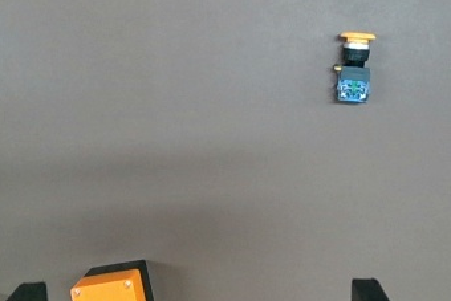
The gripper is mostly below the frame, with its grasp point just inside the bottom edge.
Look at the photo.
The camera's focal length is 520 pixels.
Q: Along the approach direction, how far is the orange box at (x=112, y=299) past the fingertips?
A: Approximately 37.7cm.
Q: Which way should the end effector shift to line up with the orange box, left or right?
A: Left.
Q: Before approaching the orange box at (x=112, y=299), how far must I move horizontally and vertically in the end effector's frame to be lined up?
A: 11.9cm left, then 20.0cm down.
